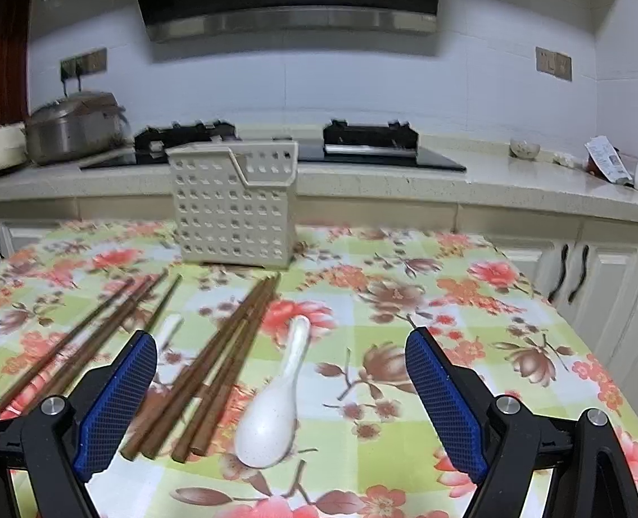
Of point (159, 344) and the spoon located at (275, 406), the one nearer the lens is the spoon located at (275, 406).
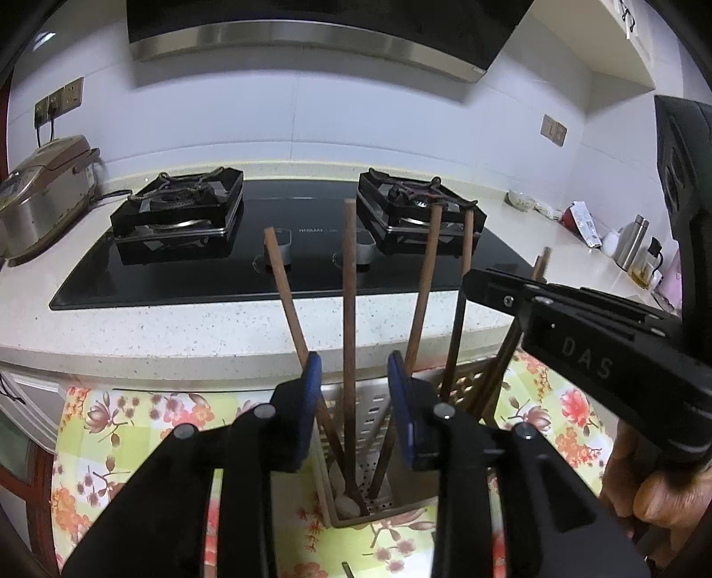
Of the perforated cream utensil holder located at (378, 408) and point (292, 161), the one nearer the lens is the perforated cream utensil holder located at (378, 408).
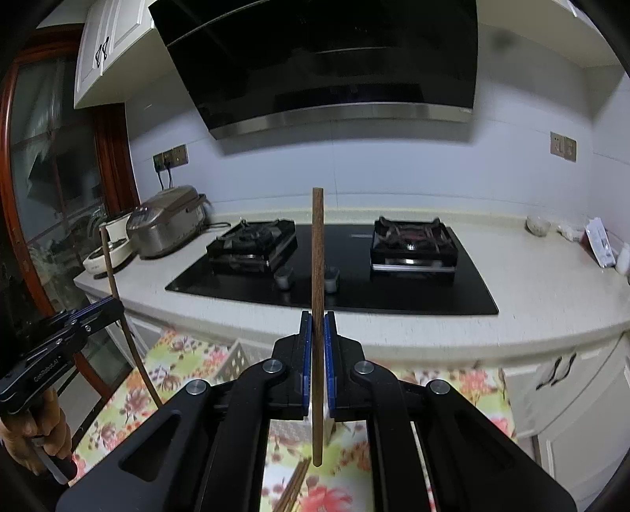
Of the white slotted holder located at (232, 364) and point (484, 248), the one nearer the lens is the white slotted holder located at (232, 364).
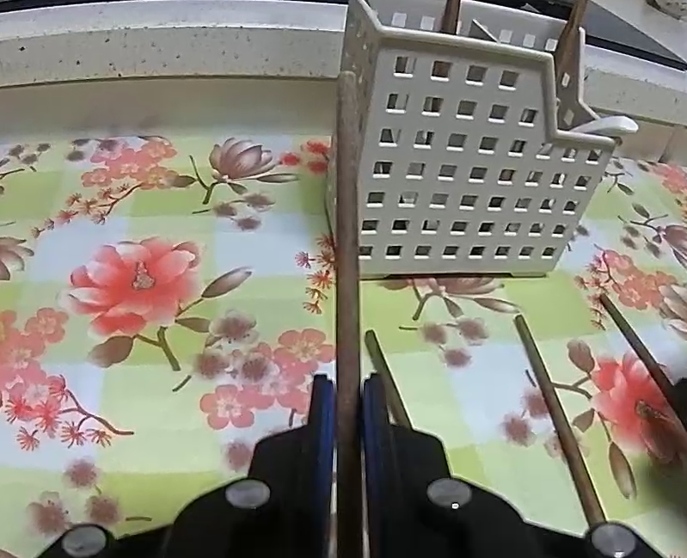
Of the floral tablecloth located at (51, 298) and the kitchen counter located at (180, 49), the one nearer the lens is the floral tablecloth.
